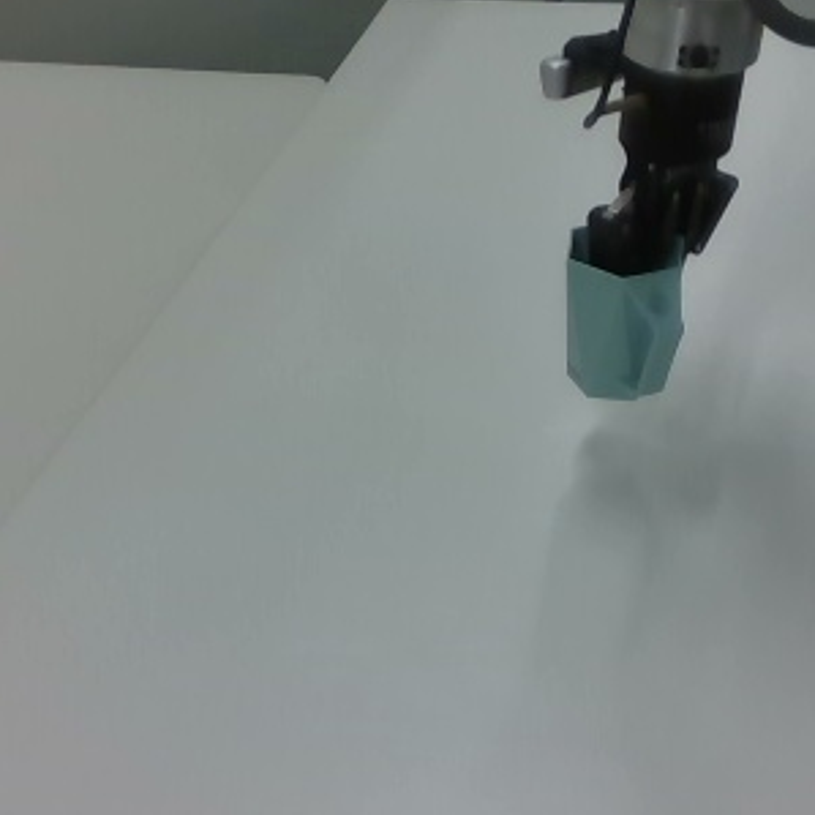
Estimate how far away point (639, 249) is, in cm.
110.5
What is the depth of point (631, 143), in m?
1.083
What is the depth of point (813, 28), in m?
0.910
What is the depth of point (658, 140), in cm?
106.6
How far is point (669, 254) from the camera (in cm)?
114.6
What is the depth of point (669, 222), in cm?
110.5
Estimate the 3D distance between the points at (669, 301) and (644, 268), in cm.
5.2
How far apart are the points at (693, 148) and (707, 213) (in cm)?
9.2
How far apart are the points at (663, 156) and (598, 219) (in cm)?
5.8
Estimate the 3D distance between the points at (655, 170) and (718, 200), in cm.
8.4
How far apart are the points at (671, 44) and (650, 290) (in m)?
0.183
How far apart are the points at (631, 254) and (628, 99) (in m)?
0.101
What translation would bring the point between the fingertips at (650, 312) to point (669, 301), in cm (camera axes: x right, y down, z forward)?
1.1, -0.7, -0.9
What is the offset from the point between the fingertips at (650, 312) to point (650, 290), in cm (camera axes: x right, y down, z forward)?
-0.5, -1.3, -2.4
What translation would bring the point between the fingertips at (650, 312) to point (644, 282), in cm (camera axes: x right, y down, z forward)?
-1.0, -1.8, -3.2
